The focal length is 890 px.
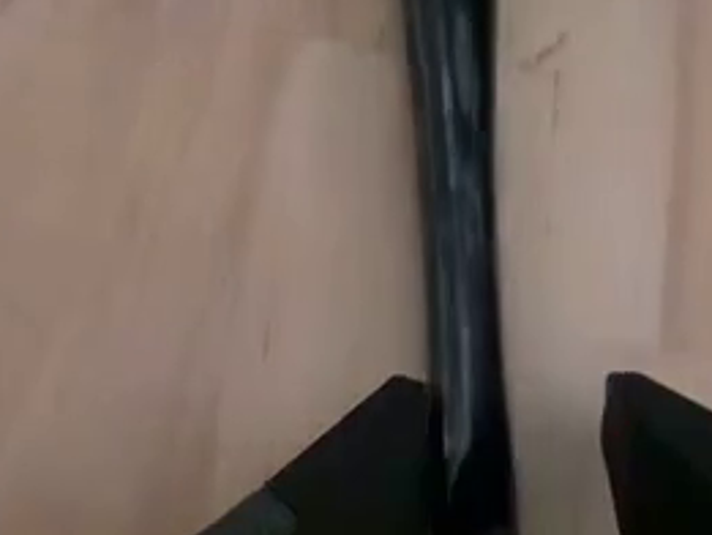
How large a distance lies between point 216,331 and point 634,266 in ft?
0.15

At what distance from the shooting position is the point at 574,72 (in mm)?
100

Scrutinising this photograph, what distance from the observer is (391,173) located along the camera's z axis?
3.81 inches

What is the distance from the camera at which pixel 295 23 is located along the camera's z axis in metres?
0.10

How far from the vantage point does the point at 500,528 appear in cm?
8.7

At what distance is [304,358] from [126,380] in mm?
17

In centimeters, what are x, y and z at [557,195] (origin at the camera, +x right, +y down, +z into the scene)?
(2.2, -0.8, 9.6)

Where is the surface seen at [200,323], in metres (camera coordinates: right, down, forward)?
(-0.015, 0.006, 0.089)

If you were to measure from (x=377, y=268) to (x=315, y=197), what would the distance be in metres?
0.01

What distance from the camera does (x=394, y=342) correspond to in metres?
0.09

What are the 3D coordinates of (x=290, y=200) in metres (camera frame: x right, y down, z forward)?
(-0.007, -0.007, 0.094)

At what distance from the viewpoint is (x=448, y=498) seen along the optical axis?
89 millimetres

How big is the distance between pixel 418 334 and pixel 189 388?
0.02m

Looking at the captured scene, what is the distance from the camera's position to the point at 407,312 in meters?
0.09

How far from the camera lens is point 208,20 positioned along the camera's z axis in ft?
0.32

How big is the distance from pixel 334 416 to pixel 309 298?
0.01 meters

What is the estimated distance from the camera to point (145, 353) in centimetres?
8.7

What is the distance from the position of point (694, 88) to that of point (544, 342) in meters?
0.04
